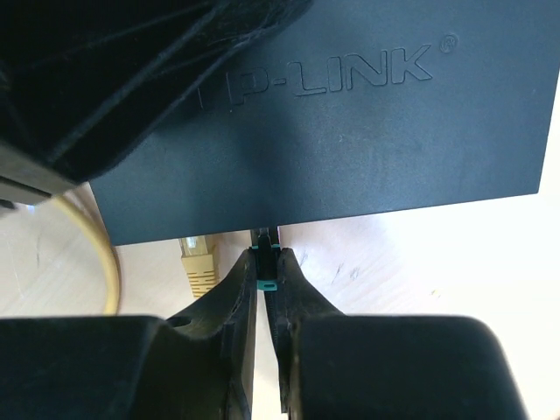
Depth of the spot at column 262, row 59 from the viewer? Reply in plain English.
Roughly 98 mm from the viewpoint.
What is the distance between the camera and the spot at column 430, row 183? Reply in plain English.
Around 113 mm.
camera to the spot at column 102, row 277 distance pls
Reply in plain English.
It's about 163 mm away.
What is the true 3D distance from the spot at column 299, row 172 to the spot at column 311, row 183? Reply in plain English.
roughly 5 mm
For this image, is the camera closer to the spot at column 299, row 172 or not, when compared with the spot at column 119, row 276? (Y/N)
Y
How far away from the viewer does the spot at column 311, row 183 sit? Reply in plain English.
About 113 mm.
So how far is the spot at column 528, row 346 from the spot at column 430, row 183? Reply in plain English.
Somewhere around 134 mm.
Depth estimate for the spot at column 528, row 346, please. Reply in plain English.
181 mm.
